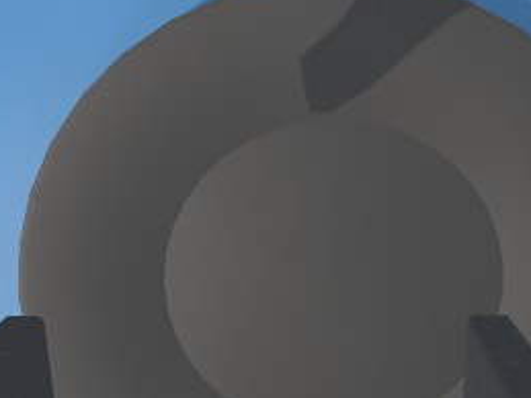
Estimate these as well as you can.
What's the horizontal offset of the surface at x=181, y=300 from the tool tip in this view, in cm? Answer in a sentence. Laterally, the surface at x=181, y=300 lies away from the gripper tips by 3.9 cm to the left.
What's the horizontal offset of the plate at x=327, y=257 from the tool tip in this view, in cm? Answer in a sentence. Laterally, the plate at x=327, y=257 lies away from the gripper tips by 1.7 cm to the right.
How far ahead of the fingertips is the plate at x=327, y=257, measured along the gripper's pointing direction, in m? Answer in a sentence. To be level with the plate at x=327, y=257, the gripper must still advance 0.104 m.
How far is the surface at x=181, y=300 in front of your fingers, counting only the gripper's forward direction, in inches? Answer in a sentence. Ignoring sideways offset, the surface at x=181, y=300 is ahead of the fingertips along the gripper's axis by 4.1 in.
